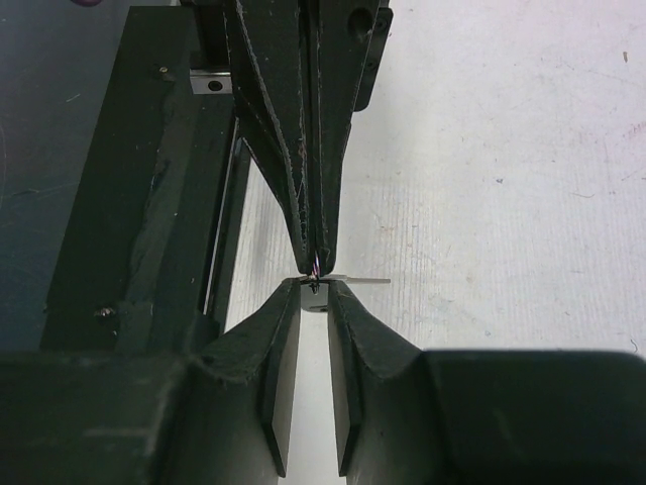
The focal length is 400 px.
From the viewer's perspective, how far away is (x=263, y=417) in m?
0.060

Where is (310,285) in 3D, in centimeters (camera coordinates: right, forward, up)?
(-0.4, 14.8, -1.6)

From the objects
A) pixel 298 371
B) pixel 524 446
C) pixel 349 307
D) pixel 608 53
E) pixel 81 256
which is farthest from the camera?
pixel 608 53

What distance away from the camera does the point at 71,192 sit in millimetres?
364

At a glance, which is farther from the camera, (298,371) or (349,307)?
(298,371)

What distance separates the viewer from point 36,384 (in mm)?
32

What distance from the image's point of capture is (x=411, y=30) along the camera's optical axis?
0.400 meters

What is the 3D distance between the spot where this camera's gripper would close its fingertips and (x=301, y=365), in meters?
0.177

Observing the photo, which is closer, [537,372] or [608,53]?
[537,372]

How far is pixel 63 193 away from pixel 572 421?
1.400 feet

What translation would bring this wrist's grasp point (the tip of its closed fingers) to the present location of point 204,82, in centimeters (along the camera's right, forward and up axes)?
(-4.7, 2.0, 8.6)

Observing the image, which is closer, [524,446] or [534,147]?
[524,446]

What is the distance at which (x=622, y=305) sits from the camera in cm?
30.7

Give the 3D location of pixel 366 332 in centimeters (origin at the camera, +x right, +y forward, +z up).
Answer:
(1.1, 9.3, -2.1)

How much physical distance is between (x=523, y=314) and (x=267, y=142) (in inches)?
9.92

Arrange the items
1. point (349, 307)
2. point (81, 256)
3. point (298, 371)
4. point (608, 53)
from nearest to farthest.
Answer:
point (349, 307) → point (298, 371) → point (81, 256) → point (608, 53)

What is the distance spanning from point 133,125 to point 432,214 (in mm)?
294

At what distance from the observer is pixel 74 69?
1.346 ft

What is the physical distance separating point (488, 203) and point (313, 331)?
183mm

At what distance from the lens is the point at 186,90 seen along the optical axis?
1.286 ft

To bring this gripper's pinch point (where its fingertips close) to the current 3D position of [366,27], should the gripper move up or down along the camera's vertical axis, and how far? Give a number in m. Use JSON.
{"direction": "up", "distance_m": 0.084}

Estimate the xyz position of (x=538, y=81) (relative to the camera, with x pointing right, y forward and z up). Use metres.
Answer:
(0.206, 0.373, 0.151)

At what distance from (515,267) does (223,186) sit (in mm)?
259

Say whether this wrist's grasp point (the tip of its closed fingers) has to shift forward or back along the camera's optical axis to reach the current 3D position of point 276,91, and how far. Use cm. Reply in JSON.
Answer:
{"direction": "back", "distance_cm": 2.9}

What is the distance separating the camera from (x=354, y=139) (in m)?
0.365

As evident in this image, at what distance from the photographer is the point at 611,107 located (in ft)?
1.180

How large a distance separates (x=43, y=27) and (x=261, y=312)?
501 mm
